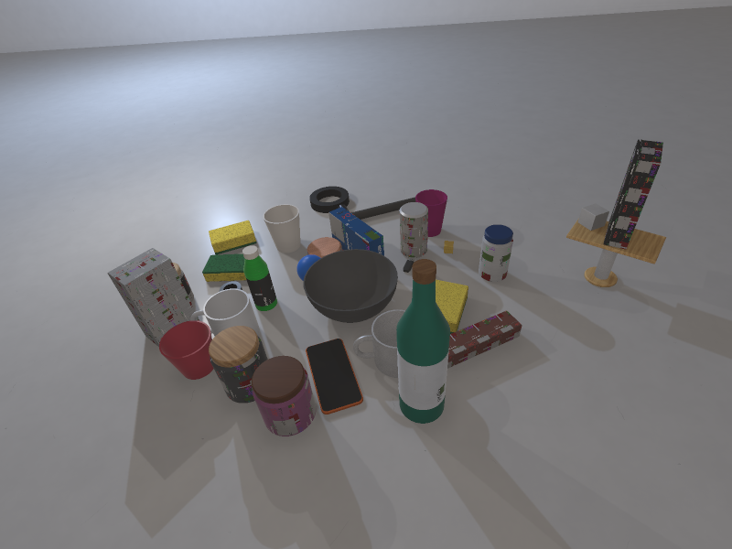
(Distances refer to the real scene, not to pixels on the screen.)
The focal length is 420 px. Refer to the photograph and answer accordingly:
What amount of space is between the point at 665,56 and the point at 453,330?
223.4 centimetres

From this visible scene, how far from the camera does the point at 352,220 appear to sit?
1004 mm

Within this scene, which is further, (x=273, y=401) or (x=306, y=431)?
(x=306, y=431)

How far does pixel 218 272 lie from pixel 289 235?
0.622 ft

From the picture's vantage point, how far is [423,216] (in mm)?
952

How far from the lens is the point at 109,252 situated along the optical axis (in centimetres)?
114.5

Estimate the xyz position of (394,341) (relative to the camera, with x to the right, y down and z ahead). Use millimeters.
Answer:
(56, 131, 824)

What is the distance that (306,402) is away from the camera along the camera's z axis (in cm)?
66.8

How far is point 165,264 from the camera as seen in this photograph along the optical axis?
0.79 m

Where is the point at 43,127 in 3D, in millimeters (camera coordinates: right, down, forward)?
(-1521, -692, 1992)

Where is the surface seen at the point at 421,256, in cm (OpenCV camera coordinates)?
(13.5, -4.3, 103.0)

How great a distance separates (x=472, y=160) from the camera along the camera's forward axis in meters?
1.40

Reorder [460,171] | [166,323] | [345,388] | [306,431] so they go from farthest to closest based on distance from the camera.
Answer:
[460,171] > [166,323] > [345,388] > [306,431]

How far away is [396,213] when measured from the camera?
3.895 ft

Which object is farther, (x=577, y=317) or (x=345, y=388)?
(x=577, y=317)

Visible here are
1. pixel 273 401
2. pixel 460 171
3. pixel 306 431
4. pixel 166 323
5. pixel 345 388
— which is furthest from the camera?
pixel 460 171

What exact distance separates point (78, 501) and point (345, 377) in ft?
1.46

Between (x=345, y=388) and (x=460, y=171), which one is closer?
(x=345, y=388)

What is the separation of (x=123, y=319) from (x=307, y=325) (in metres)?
0.42

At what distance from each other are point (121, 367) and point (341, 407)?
1.498 ft

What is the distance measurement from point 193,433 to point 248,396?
0.344ft

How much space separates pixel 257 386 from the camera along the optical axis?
642mm

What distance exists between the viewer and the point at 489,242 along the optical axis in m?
0.88
